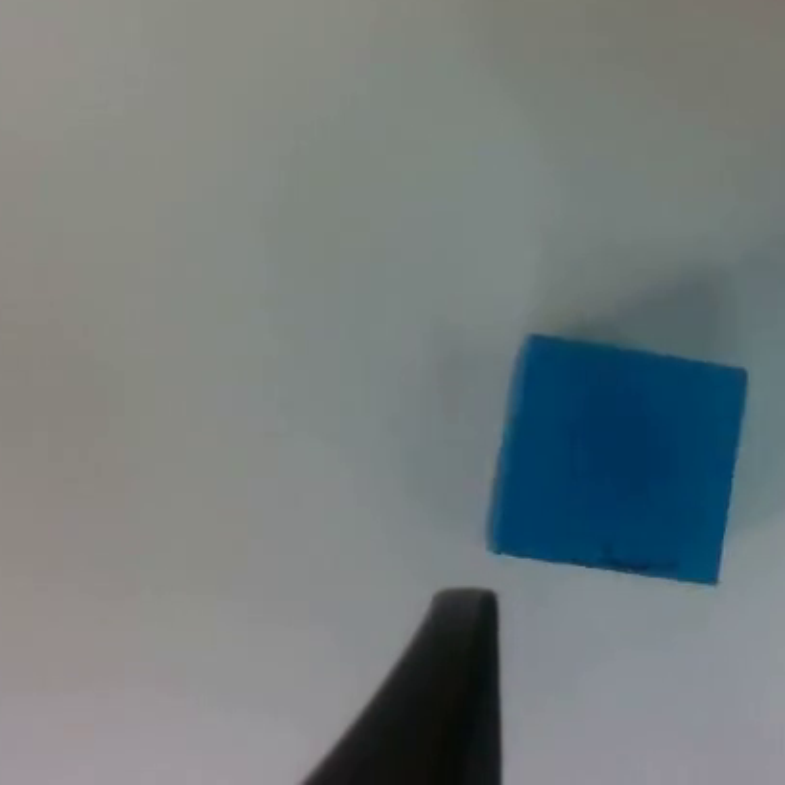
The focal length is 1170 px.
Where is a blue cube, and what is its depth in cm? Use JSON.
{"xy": [620, 440], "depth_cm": 25.7}
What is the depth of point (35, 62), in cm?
30.5
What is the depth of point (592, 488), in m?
0.26
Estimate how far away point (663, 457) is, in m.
0.26
